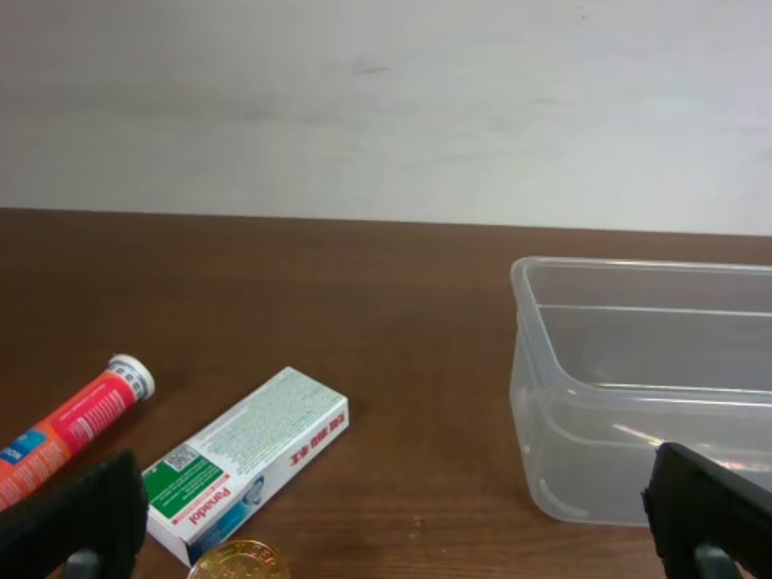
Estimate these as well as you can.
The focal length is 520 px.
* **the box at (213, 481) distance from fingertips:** 8.1 inches
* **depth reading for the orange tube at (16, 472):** 10.7 inches
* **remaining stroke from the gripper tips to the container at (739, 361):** 9.3 inches
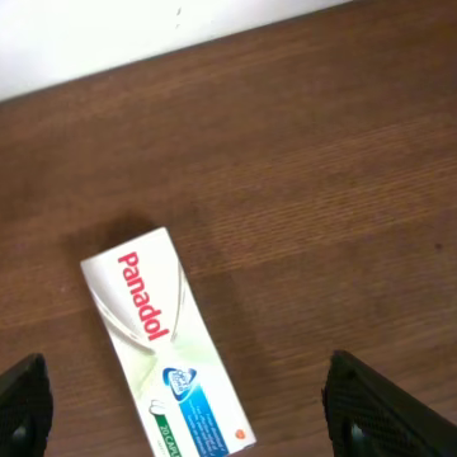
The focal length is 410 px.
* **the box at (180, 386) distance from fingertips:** 5.0 inches
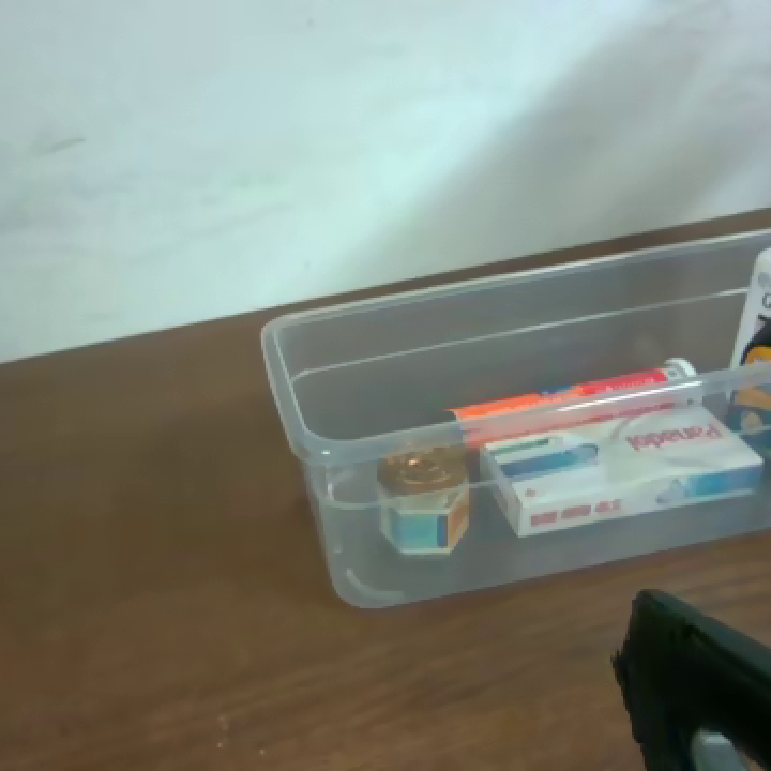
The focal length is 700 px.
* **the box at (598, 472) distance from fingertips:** 9.5 inches
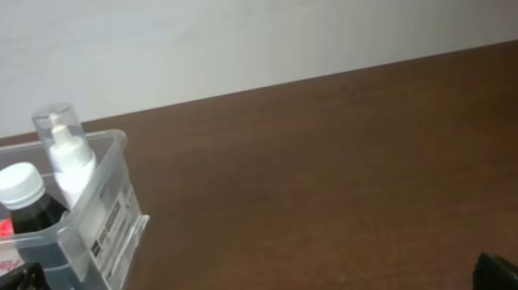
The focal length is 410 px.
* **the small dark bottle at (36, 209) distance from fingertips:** 10.0 inches
